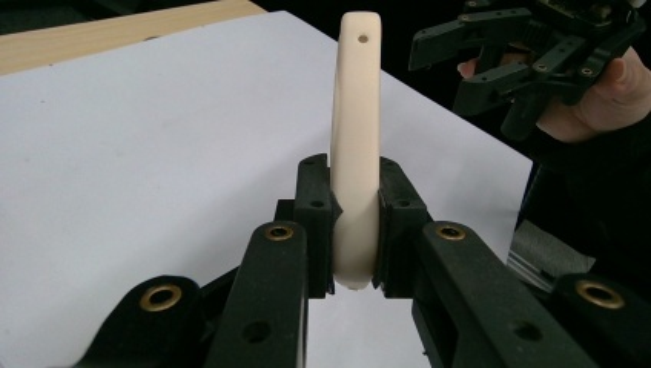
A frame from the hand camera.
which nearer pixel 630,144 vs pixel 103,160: pixel 630,144
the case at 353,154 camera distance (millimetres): 97
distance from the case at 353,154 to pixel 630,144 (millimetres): 263
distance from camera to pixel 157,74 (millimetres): 381
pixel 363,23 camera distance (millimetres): 117
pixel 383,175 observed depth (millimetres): 102
